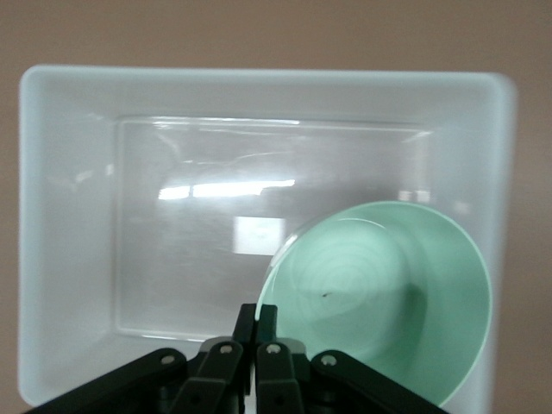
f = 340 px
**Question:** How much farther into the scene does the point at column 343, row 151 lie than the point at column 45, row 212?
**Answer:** 6.0 centimeters

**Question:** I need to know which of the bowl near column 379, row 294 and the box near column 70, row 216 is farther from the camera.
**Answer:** the box

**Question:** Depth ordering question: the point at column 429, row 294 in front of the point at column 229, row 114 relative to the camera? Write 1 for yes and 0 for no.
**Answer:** 1

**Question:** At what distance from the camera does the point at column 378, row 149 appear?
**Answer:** 31.0 centimeters

